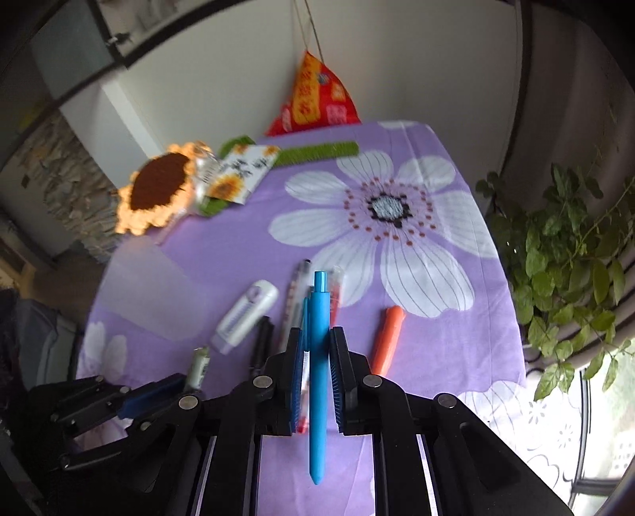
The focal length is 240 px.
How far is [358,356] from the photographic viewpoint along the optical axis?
0.314 feet

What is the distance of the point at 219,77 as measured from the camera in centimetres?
42.4

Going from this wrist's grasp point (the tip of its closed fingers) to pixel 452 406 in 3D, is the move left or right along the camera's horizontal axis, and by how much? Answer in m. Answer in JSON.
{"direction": "right", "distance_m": 0.044}

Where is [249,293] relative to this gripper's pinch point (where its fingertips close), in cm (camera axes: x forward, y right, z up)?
(8.9, -6.1, 1.6)

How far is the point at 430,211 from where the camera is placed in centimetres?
24.1

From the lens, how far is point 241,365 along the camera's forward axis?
0.200 metres

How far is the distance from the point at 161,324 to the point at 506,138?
0.907 m

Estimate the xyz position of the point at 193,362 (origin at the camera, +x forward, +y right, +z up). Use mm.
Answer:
(139, -80, -60)

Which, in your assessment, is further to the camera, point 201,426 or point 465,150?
point 465,150

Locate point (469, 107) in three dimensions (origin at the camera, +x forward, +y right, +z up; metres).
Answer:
(0.446, 0.412, 0.437)

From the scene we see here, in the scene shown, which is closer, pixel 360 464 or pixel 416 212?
pixel 360 464

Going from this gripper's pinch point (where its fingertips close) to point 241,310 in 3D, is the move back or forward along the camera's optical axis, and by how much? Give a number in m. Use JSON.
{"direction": "forward", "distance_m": 0.084}

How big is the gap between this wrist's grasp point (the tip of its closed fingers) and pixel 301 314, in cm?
7.4

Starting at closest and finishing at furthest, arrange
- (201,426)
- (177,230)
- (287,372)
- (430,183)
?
(201,426) → (287,372) → (430,183) → (177,230)

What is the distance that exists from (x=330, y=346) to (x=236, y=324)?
126 mm

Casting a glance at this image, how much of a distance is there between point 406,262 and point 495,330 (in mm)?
106

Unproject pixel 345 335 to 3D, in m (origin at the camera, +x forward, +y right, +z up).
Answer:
(0.196, 0.025, -0.053)

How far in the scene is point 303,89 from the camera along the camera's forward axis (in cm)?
38.1

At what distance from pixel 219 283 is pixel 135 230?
7.59 inches

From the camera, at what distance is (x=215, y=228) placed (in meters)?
0.301

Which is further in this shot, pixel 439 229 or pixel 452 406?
pixel 439 229

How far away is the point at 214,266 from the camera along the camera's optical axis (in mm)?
267

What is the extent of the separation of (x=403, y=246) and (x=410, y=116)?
50.0 cm

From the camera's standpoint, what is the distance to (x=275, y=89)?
0.468 metres

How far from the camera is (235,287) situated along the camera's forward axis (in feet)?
0.804

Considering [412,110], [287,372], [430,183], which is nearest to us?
[287,372]

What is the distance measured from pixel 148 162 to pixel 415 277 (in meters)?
0.428
